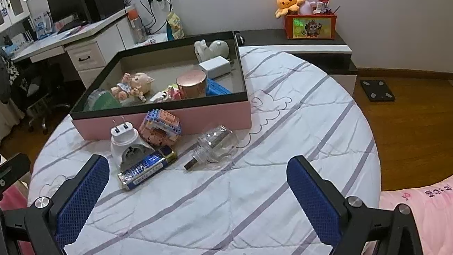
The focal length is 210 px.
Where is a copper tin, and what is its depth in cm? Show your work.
Position in the image: (191, 83)
Edge pixels: (178, 86), (206, 82)
Size in pixels = √((206 − 178)² + (86 − 82)²) = 28 px
Real size ≈ 4.1 cm
Distance = focal length × real size ÷ size in pixels = 210 × 4.1 ÷ 28 = 30.7 cm
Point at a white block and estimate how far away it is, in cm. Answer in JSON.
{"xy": [215, 66], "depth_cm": 38.7}
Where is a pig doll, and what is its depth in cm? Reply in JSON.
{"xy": [133, 85], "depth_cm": 38.0}
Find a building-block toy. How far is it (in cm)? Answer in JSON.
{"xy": [162, 125], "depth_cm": 25.9}
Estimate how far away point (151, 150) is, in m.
0.27
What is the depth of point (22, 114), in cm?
192.6
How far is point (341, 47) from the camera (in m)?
0.99
